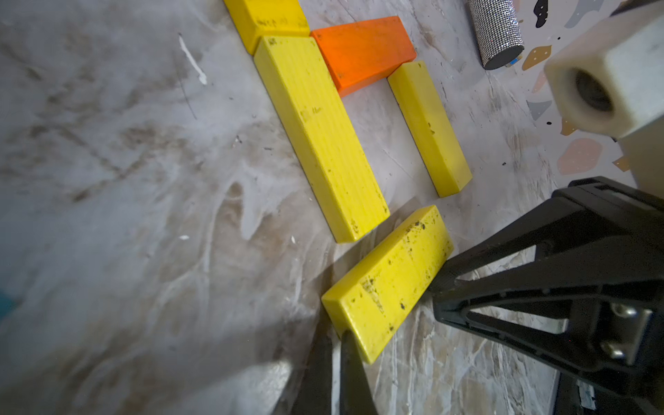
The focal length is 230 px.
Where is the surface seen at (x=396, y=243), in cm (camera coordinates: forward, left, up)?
(11.4, -3.3, -1.3)

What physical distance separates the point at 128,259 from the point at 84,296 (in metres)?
0.012

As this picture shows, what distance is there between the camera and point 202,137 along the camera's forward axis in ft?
0.284

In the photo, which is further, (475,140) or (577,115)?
(475,140)

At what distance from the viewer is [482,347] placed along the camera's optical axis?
0.554 feet

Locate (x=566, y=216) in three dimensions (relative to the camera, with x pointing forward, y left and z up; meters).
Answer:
(0.116, -0.119, 0.000)

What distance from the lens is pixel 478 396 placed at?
15.5cm

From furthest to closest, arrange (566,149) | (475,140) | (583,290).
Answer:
(566,149) → (475,140) → (583,290)

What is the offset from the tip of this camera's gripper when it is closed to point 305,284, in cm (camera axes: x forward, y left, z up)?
(0.4, 1.0, 2.3)

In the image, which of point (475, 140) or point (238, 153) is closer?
point (238, 153)

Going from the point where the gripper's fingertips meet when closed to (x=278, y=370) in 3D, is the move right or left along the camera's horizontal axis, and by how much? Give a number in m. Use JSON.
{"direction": "left", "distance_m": 0.019}

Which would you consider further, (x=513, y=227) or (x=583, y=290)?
(x=513, y=227)

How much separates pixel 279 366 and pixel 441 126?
6.54 inches

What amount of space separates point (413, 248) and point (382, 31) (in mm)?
125

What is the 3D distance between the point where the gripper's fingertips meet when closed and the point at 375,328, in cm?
2.0

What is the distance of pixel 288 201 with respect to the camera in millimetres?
102

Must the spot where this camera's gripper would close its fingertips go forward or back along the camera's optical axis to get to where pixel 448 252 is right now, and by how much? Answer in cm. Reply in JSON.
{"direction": "forward", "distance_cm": 4.5}

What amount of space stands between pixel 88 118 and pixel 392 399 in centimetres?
15.8

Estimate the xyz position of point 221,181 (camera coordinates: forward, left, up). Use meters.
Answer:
(0.088, 0.040, 0.012)

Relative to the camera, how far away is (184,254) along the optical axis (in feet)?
0.252

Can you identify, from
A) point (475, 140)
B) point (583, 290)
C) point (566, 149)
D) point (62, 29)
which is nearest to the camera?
point (62, 29)

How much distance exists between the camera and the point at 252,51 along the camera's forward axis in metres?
0.102

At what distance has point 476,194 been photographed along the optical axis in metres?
0.210

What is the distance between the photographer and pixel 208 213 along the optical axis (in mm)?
83

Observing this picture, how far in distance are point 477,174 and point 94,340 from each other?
0.267 metres

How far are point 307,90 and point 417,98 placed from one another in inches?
3.49

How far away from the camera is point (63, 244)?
6.2 centimetres
